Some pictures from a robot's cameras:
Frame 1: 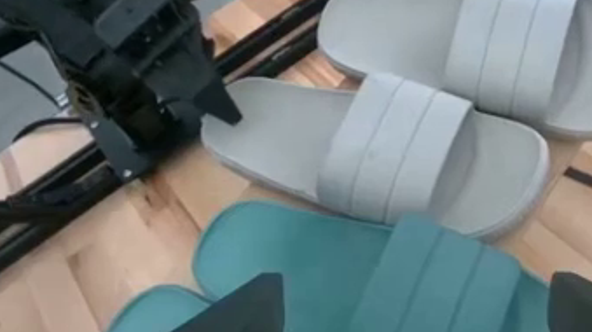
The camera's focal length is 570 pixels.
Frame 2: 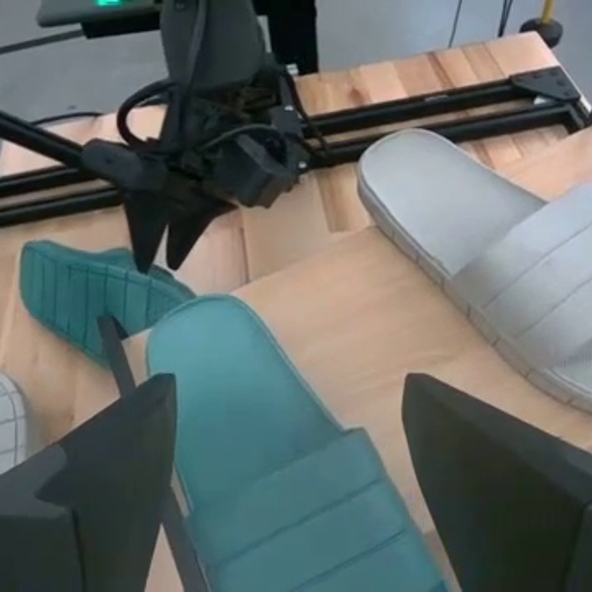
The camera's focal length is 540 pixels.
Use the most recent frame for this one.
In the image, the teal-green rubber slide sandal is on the left.
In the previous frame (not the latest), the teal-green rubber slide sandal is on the right.
